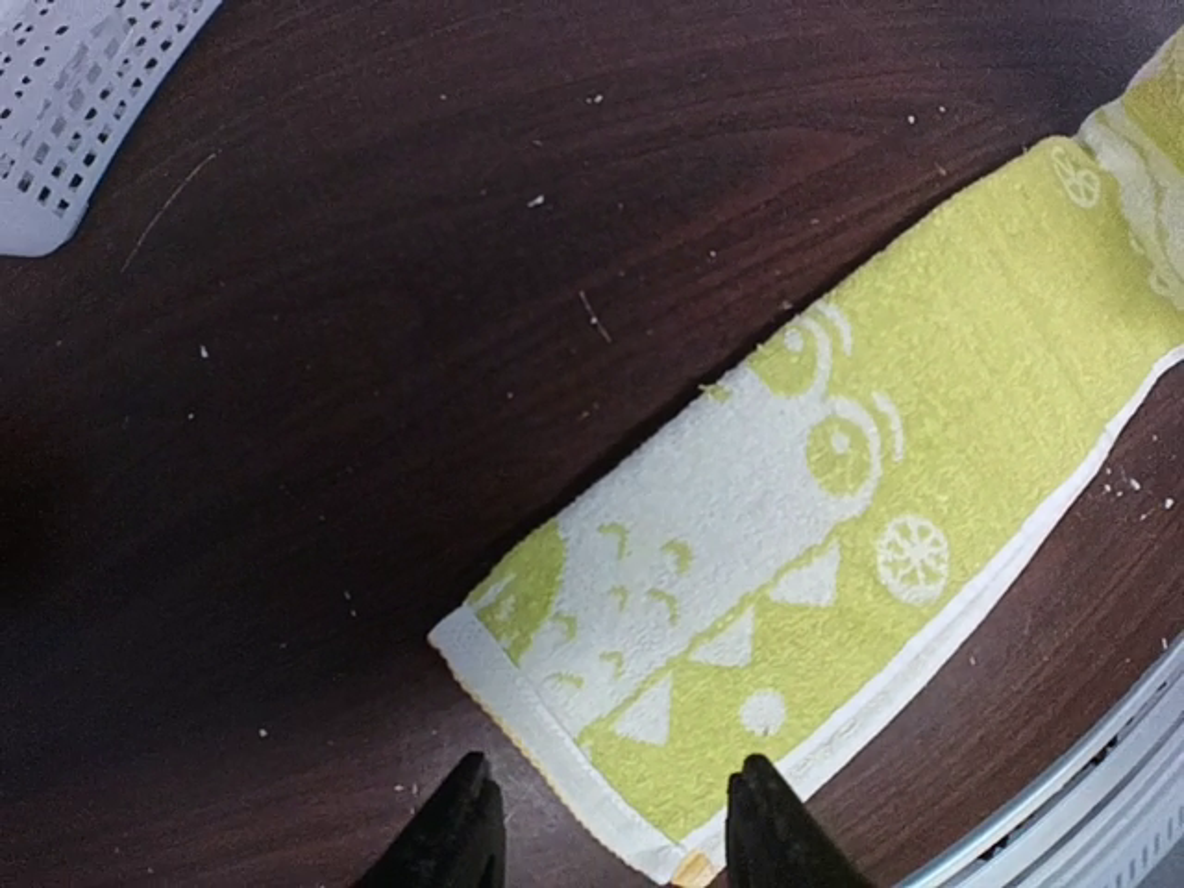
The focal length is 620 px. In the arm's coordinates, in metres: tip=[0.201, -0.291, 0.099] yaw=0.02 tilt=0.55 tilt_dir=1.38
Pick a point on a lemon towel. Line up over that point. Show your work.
Lemon towel: at (779, 568)
Spot straight below the gripper: (578, 676)
Error right in the picture: about 0.063 m
Error up in the picture: about 0.031 m
Picture right, in the arm's axes = (cos(yaw), sin(yaw)) = (cos(0.02), sin(0.02)) = (1.000, 0.020)
Picture up, in the arm's axes = (-sin(yaw), cos(yaw)) = (-0.020, 1.000)
Move = error right * picture right + error up * picture up = 0.063 * (1.000, 0.020) + 0.031 * (-0.020, 1.000) = (0.062, 0.032) m
Target = tip + move = (0.201, -0.291) + (0.062, 0.032) = (0.263, -0.259) m
Distance to move = sqrt(0.062^2 + 0.032^2) = 0.070 m
Lined up already (within 0.02 m)? 0.070 >= 0.02, so no
